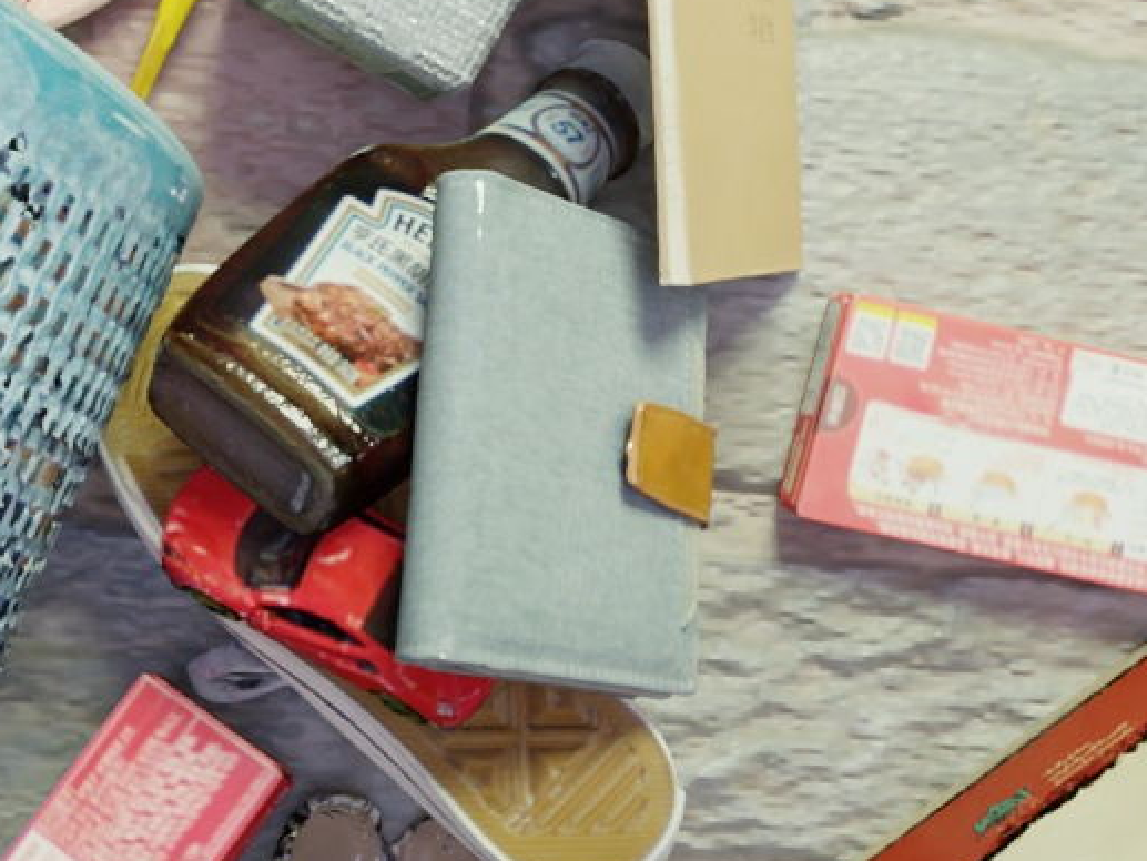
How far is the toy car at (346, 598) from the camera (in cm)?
57.5
